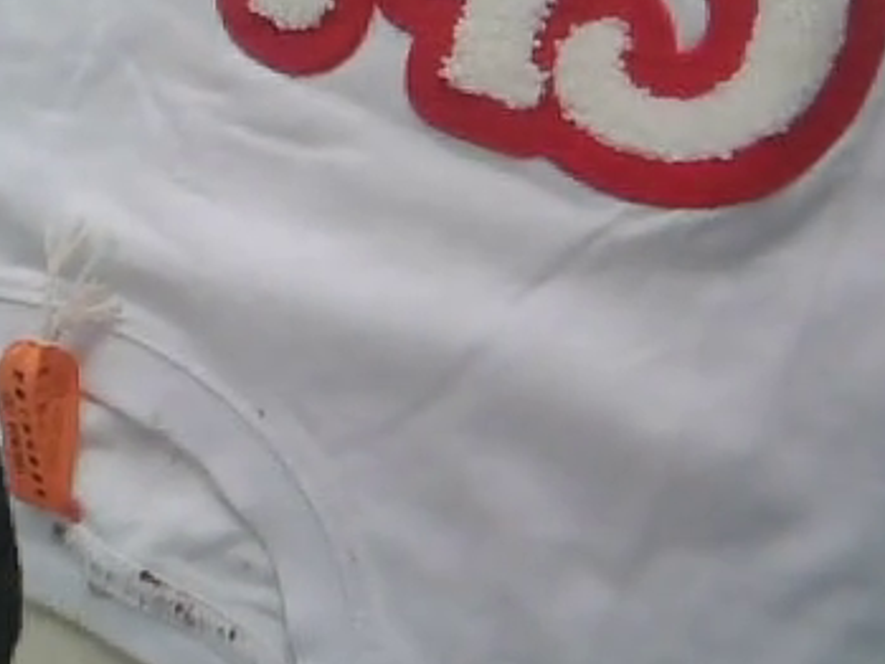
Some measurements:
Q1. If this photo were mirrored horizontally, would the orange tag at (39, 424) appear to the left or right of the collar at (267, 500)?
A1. right

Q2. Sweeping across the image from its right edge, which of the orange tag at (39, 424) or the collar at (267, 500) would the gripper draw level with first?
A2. the collar

